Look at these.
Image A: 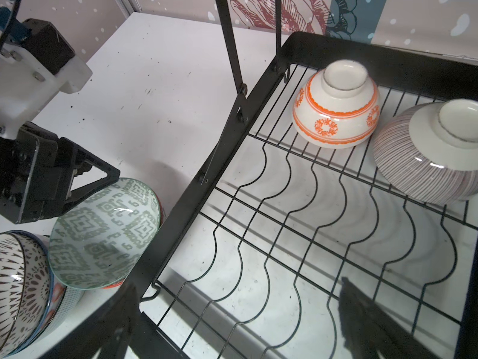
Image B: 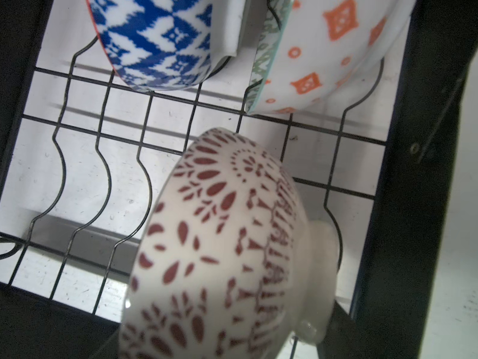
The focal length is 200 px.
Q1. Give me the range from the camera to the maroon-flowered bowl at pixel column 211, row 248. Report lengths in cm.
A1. 5 centimeters.

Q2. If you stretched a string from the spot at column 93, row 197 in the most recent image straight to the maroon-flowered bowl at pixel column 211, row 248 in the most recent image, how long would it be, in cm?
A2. 17 centimeters.

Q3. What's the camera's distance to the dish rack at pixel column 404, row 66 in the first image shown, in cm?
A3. 26 centimeters.

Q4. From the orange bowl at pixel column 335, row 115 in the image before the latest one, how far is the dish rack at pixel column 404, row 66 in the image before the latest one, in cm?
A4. 13 centimeters.

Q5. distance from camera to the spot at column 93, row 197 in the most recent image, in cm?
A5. 17 centimeters.

